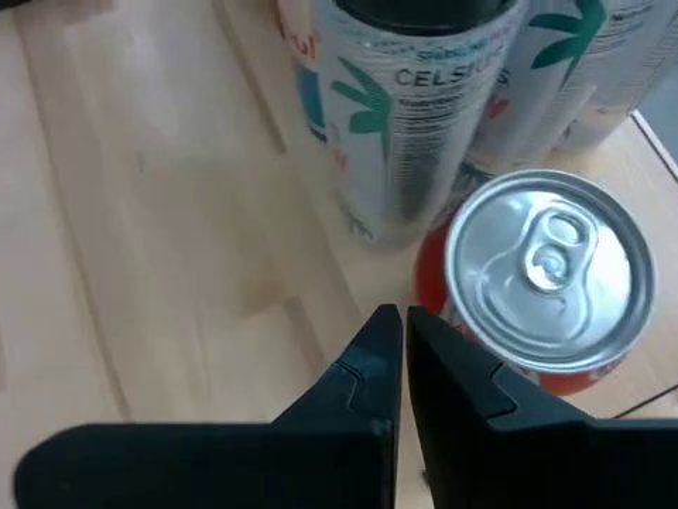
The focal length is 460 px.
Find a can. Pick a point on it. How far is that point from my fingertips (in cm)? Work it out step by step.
Where the fingertips would meet: at (413, 328), depth ≈ 10.9 cm
Can: at (536, 277), depth ≈ 11.6 cm
Forward = object depth − fingertip depth = 11.6 − 10.9 = 0.7 cm
Right of the fingertips ≈ 3.2 cm
Down from the fingertips ≈ -1.1 cm
Straight-line distance = √(forward² + right² + down²) = √(0.7² + 3.2² + (-1.1)²) = 3.5 cm
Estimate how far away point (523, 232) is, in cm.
12.2
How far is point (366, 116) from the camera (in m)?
0.133
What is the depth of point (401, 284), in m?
0.242
